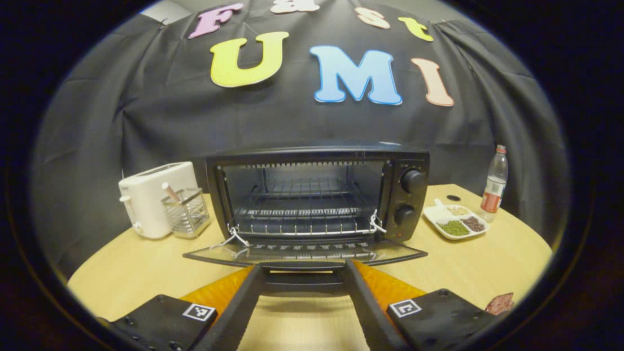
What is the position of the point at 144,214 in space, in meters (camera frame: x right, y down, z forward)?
(-0.382, 0.096, 0.271)

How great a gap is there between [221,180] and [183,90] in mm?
636

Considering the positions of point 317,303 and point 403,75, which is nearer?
point 317,303

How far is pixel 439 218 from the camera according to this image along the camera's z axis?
0.354m

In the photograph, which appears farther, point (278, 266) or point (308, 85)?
point (308, 85)

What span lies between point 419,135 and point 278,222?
675 millimetres

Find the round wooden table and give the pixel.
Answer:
(478,259)

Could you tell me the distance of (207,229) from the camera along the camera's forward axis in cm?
37.8

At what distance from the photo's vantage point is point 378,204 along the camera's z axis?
28.5cm

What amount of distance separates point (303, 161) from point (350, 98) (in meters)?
0.516

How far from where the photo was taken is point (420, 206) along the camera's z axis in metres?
0.269

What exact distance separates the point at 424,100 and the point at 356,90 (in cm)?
33.1

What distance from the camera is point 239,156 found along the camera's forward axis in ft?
0.808

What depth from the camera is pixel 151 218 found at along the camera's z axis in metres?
0.285

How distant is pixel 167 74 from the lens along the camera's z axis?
1.638ft

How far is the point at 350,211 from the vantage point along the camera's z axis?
1.221ft

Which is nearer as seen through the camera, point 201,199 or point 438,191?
point 201,199

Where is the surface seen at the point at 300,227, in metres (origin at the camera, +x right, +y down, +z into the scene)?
(-0.021, 0.112, 0.331)
